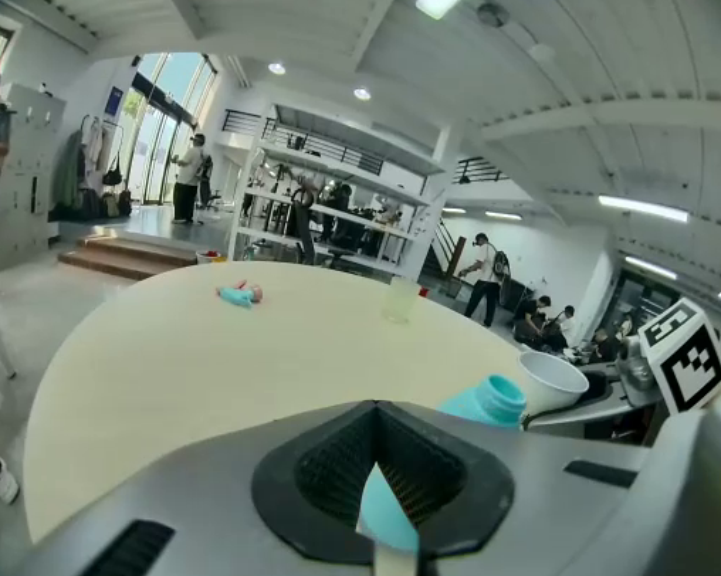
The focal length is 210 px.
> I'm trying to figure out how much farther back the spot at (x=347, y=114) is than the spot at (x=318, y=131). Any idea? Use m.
4.00
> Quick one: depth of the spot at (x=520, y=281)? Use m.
4.32
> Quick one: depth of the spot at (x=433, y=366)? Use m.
0.37
